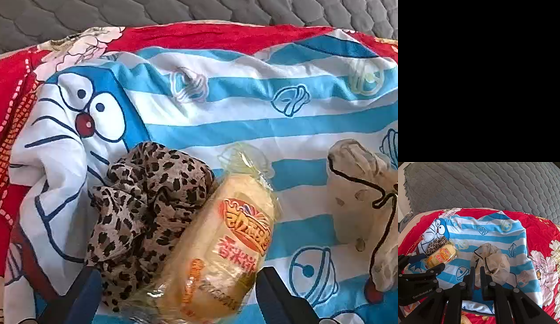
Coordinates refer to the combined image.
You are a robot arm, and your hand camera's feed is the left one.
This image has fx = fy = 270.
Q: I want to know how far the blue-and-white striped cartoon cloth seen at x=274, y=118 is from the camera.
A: 21.8 centimetres
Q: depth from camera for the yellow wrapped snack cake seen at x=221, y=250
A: 11.3 centimetres
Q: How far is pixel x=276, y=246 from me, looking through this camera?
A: 15.5 centimetres
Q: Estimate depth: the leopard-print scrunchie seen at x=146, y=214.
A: 14.7 centimetres
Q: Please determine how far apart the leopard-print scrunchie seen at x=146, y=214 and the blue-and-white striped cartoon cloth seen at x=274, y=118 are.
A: 13.3 centimetres
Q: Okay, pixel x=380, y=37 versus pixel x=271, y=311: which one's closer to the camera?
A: Pixel x=271, y=311
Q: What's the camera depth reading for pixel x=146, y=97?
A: 19.5 centimetres
